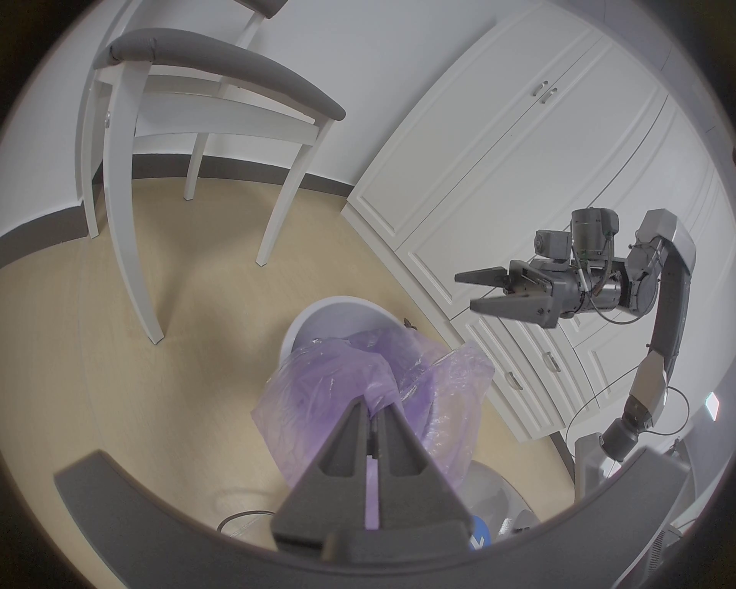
What is the distance between the camera and the spot at pixel (x=272, y=127)?
(A) 0.061 meters
(B) 0.112 meters
(C) 0.207 meters
(D) 0.382 meters
C
The spot at pixel (x=332, y=148) and the spot at pixel (x=276, y=288): which is further from the camera?
(A) the spot at pixel (x=332, y=148)
(B) the spot at pixel (x=276, y=288)
A
nearer the camera? the spot at pixel (x=323, y=155) or the spot at pixel (x=291, y=193)
(A) the spot at pixel (x=291, y=193)
(B) the spot at pixel (x=323, y=155)
A
Which of these is closer to the viewer: the spot at pixel (x=373, y=264) or the spot at pixel (x=255, y=254)?
(A) the spot at pixel (x=255, y=254)
(B) the spot at pixel (x=373, y=264)
A
Quick check: how far is the spot at pixel (x=276, y=288) from the spot at pixel (x=373, y=264)?
(A) 0.508 meters
(B) 1.067 meters
(C) 0.242 meters
(D) 0.115 meters
A
